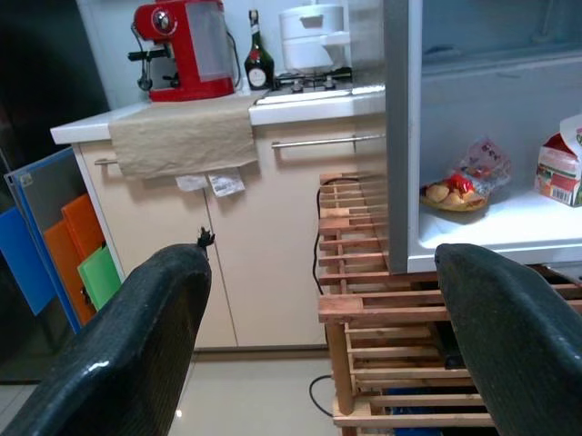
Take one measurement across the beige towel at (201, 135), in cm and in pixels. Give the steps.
True size ≈ 31.9 cm
Endpoints: (113, 145), (252, 130)
Size in pixels = √((252 − 113)² + (145 − 130)²) = 140 px
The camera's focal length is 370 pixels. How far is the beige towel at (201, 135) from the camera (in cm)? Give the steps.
Distance from the camera = focal length × true size ÷ size in pixels = 370 × 31.9 ÷ 140 = 84.3 cm
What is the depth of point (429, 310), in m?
0.405
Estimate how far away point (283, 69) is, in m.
1.231
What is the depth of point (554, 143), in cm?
48.5
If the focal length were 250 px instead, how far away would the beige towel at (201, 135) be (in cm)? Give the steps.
Distance from the camera = focal length × true size ÷ size in pixels = 250 × 31.9 ÷ 140 = 57.0 cm
